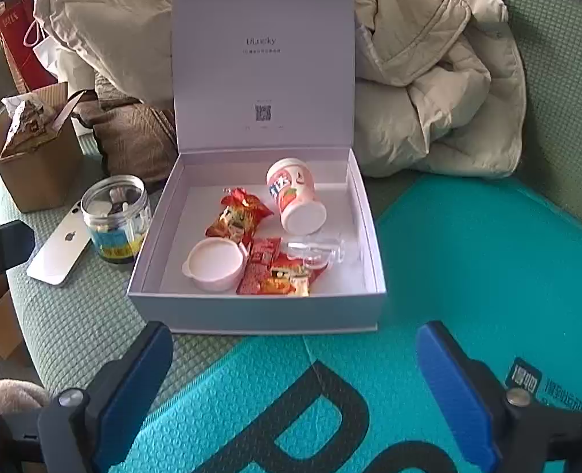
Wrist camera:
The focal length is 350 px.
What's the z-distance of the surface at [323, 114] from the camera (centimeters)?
It's 40.8 cm away.
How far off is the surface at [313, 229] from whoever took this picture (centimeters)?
The depth is 39.2 cm.
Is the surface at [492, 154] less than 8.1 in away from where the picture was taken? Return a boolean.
False
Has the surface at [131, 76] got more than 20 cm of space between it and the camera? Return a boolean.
True
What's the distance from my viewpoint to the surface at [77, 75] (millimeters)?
Looks like 481 mm.
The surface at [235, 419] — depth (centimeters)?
Close to 26.0 cm.
